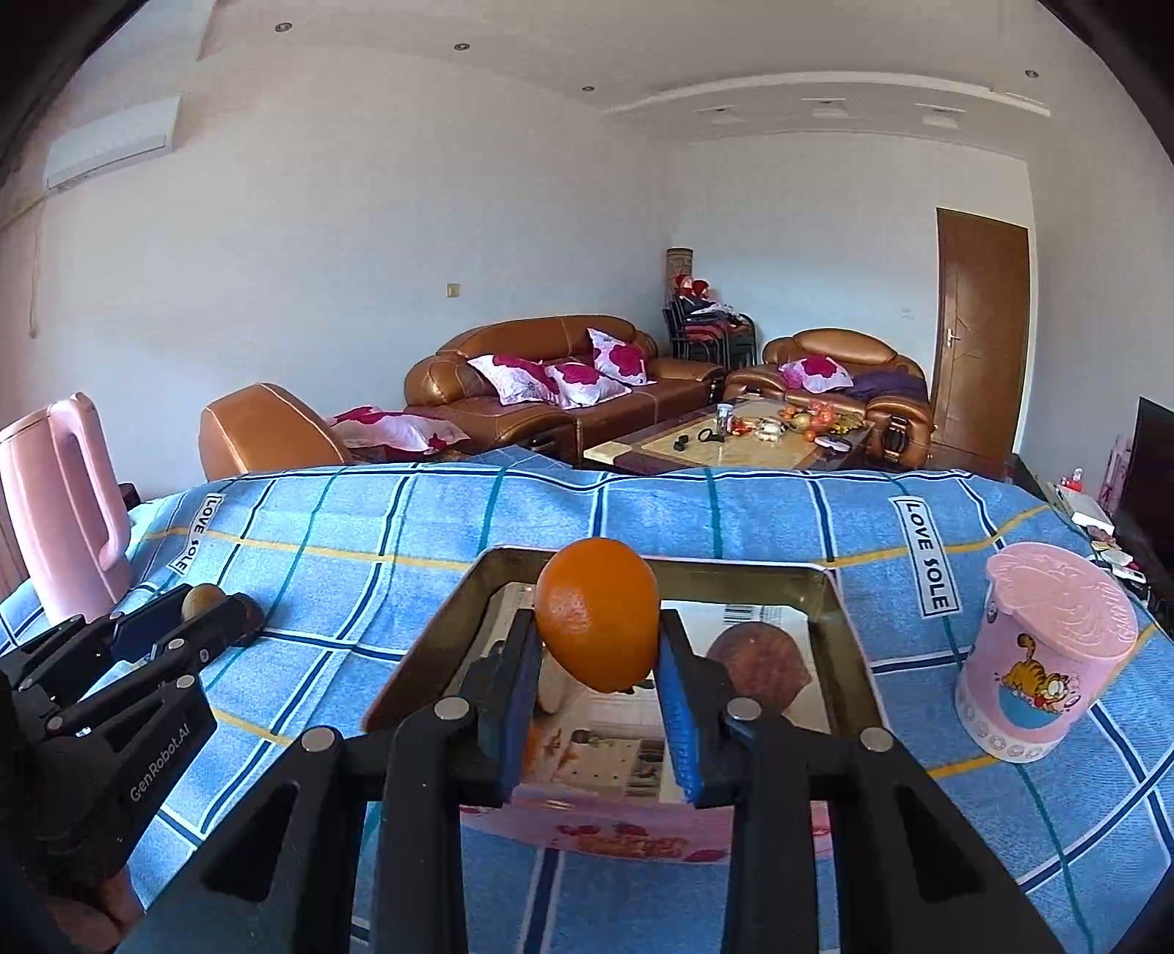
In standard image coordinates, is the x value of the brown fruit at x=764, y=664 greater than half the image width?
yes

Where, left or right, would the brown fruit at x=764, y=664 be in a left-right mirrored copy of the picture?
left

